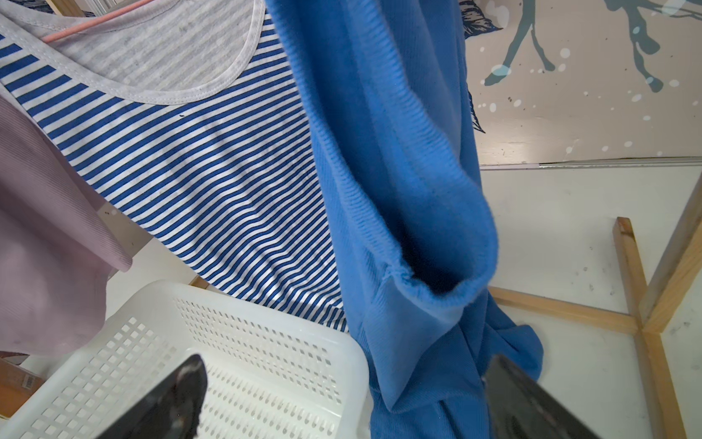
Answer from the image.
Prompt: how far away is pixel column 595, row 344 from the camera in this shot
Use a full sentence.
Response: The range from the camera to pixel column 595, row 344 is 11.6 inches.

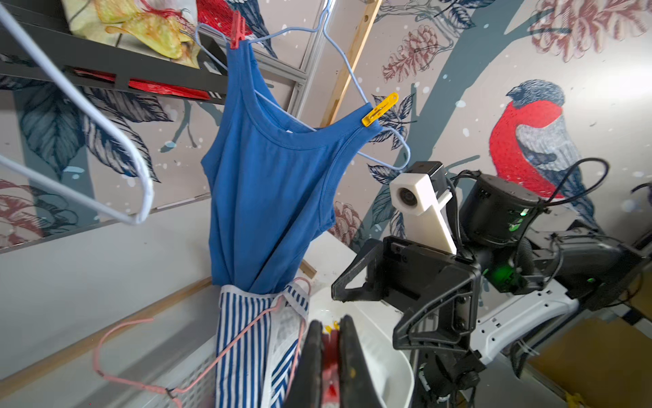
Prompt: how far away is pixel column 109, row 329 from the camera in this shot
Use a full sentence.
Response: The range from the camera to pixel column 109, row 329 is 14.3 inches.

